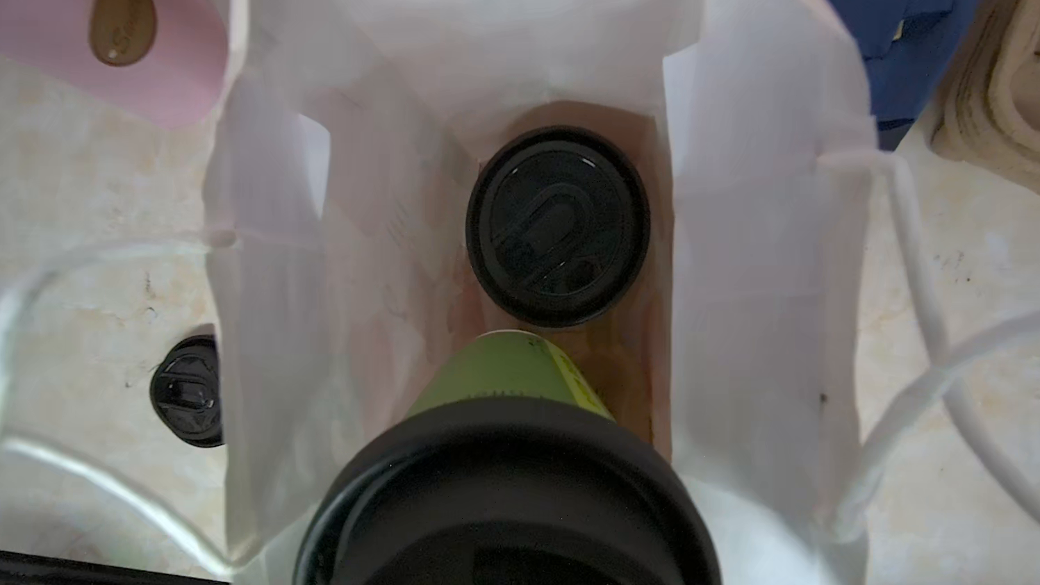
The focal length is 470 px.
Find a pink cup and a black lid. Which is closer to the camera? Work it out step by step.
Pink cup: pixel (21, 7), depth ≈ 25.6 cm
Black lid: pixel (558, 207), depth ≈ 21.1 cm
Compare the depths: 21.1 < 25.6
Closer to the camera: black lid
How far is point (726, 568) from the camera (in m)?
0.130
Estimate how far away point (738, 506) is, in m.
0.125
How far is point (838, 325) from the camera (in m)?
0.101
